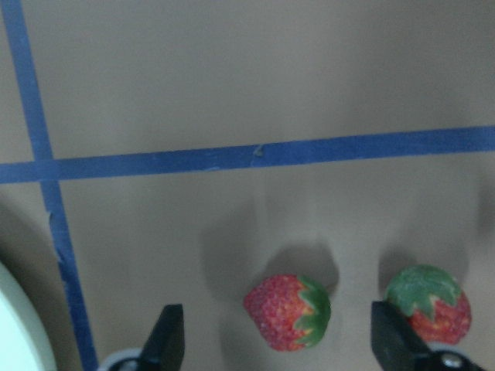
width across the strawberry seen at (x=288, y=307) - 1.2 inches
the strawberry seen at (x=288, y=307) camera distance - 5.4 inches
